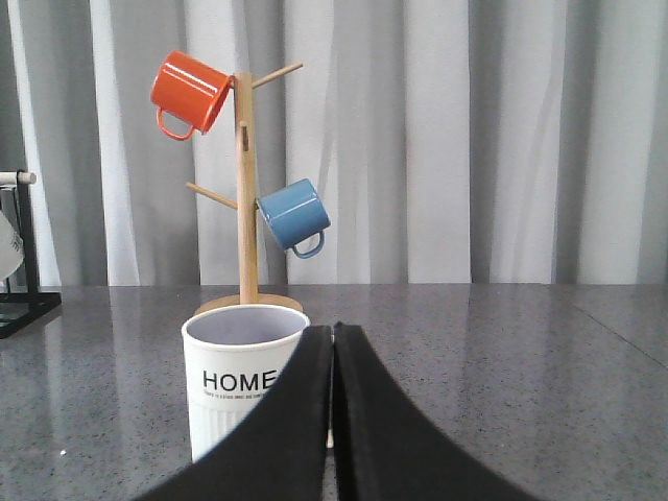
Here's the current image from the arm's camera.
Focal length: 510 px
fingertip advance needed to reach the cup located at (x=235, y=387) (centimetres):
13
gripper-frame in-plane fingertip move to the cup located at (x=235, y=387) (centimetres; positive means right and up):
(-5, -10)
